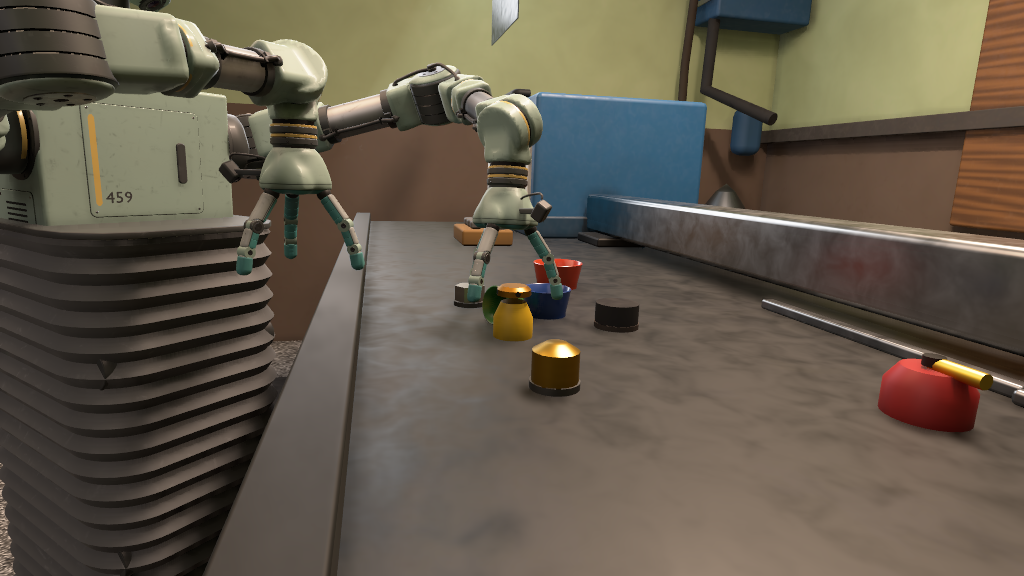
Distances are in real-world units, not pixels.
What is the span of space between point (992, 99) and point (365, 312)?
2845mm

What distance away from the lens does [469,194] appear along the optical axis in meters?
3.505

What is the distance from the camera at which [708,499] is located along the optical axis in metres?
0.415

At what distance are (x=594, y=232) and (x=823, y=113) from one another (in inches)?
88.46

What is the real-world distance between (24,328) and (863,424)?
1.074m

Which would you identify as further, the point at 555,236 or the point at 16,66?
the point at 555,236

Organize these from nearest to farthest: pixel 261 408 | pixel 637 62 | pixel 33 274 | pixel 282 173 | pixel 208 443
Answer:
pixel 282 173 → pixel 33 274 → pixel 208 443 → pixel 261 408 → pixel 637 62

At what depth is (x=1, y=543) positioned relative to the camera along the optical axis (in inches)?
61.30

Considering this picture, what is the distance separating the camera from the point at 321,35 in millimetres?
3150

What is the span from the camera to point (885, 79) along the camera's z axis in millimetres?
2987

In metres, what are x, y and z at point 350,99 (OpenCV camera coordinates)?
(-0.912, -1.065, 3.247)

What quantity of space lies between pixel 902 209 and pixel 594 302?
8.643 feet

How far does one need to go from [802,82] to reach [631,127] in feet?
7.128

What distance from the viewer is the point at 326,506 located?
33.2cm

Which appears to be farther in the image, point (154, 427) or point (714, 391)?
point (154, 427)

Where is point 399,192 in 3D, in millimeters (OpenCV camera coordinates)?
(-667, -566, 3409)

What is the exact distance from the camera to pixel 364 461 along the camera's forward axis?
0.454 m

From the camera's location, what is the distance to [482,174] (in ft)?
11.479

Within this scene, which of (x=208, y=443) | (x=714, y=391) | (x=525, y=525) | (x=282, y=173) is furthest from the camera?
(x=208, y=443)

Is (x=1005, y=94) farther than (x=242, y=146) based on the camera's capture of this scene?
Yes

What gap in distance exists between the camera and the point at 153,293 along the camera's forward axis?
781 millimetres

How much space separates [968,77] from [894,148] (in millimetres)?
444

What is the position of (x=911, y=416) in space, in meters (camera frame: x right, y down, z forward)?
(0.385, 0.124, 0.555)
